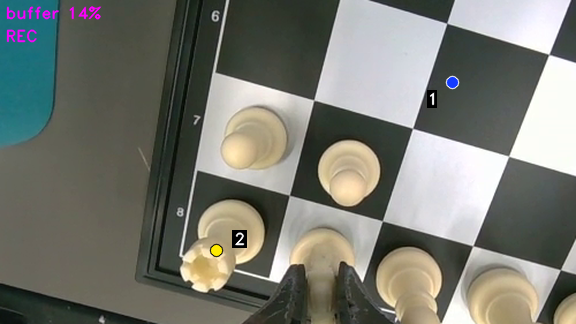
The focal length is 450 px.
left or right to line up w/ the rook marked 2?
left

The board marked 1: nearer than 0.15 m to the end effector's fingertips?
yep

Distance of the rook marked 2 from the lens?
0.135 m

